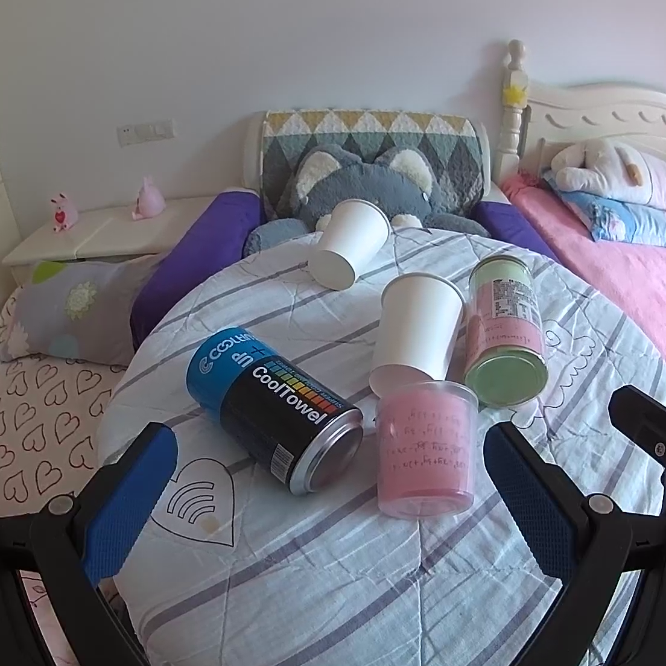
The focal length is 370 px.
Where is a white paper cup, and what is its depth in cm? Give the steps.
Position in the image: (358, 230)
Edge pixels: (323, 232), (372, 257)
Apparent span = √((372 - 323)² + (257 - 232)²) = 55 px
Real span ≈ 5.9 cm
Depth = focal length × real span / apparent span = 370 × 5.9 / 55 = 39.7 cm
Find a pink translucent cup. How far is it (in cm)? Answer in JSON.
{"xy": [424, 420], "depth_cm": 19.9}
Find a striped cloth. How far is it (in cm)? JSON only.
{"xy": [280, 597], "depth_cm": 16.2}
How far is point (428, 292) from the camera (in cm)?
27.9
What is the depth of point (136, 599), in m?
0.15
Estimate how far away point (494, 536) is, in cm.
18.5
